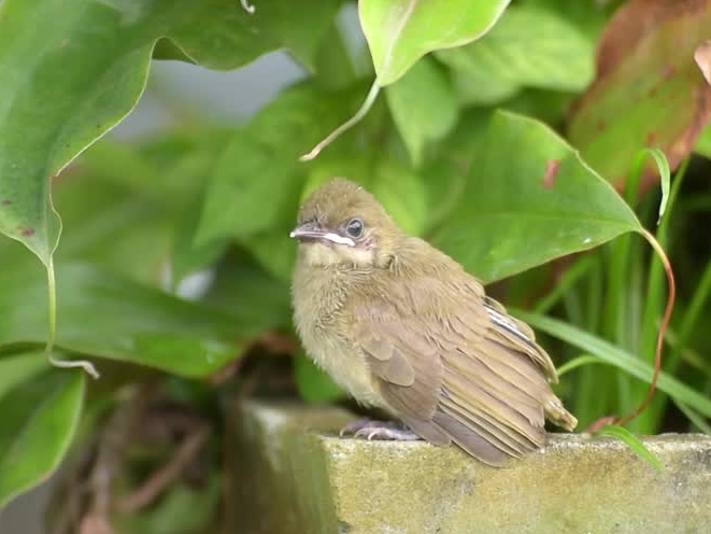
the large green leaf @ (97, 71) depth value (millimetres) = 667
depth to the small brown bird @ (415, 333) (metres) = 0.63
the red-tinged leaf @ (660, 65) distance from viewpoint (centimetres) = 70
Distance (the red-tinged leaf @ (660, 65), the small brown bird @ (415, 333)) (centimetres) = 15
